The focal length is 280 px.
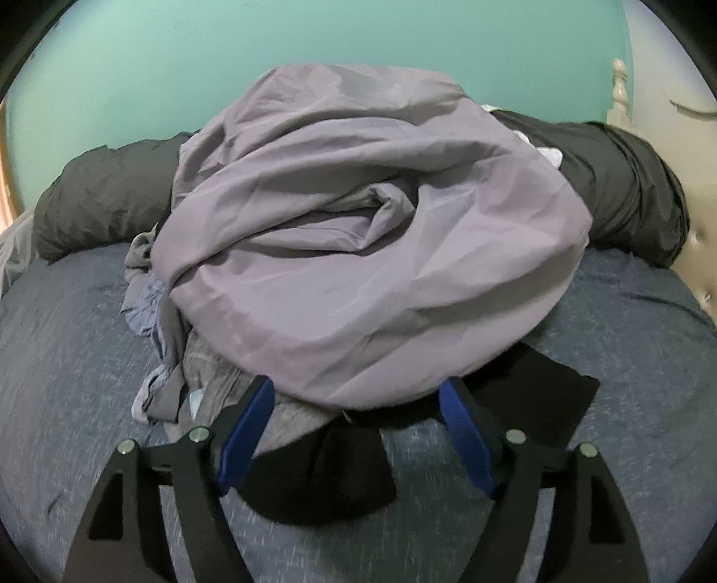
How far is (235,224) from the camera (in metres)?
0.17

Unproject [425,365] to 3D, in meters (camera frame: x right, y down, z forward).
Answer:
(0.038, 0.031, 0.147)

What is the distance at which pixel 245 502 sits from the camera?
0.14 m

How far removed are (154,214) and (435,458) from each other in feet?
1.76

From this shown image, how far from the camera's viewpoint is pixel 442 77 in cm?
26.1

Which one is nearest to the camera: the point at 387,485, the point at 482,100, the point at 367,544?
the point at 367,544

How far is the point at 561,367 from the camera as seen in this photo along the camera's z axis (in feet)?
0.61

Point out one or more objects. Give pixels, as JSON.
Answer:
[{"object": "lilac garment", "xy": [359, 251]}]

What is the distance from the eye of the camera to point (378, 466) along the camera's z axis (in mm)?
158

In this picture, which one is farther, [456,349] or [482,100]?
[482,100]

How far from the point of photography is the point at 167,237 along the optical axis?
17.1 cm

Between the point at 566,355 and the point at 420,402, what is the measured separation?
168 mm

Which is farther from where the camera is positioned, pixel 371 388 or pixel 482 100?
pixel 482 100

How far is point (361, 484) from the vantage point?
149 millimetres

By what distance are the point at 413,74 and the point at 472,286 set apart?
311mm

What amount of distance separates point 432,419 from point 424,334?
81mm

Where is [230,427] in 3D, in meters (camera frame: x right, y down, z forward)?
(-0.036, 0.034, 0.069)

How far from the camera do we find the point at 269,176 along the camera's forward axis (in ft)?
0.53
